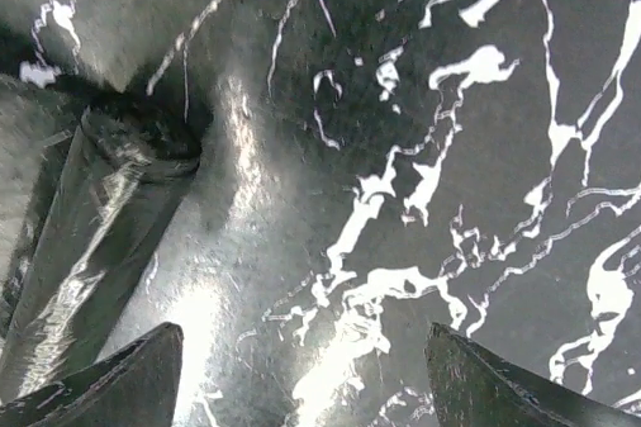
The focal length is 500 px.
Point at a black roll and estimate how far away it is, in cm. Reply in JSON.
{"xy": [133, 159], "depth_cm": 12.5}
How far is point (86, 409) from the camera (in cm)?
8.5
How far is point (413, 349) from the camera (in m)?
0.20
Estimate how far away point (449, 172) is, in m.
0.16
